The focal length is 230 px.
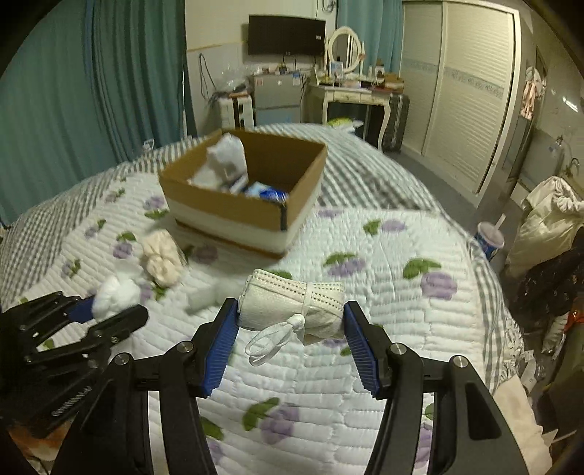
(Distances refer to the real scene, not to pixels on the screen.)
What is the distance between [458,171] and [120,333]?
8.030ft

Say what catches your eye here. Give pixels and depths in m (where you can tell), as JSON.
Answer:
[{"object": "white string", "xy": [296, 322]}, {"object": "dresser", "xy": [350, 91], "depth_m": 1.628}, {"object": "grey checked sheet", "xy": [365, 175], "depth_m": 0.447}, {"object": "cardboard box", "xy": [234, 208], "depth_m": 0.275}]

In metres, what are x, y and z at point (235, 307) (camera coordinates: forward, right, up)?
(0.102, -0.027, -0.030)

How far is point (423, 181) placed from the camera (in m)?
1.783

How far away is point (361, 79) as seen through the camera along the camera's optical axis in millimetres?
1704

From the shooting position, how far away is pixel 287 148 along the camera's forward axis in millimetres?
387

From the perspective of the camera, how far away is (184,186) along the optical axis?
10.91 inches

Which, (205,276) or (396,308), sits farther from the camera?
(205,276)

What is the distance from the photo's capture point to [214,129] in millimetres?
1889

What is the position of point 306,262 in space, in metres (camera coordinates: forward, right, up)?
(0.315, 0.021, -0.025)

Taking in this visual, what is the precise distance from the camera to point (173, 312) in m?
0.250

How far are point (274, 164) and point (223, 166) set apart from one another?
0.131 metres

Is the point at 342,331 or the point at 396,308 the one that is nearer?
the point at 342,331

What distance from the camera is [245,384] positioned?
0.667 ft

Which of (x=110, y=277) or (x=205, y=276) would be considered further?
(x=205, y=276)

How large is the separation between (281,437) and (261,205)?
24.1cm

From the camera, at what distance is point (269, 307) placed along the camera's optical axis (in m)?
0.101

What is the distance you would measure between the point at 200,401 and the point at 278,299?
191mm
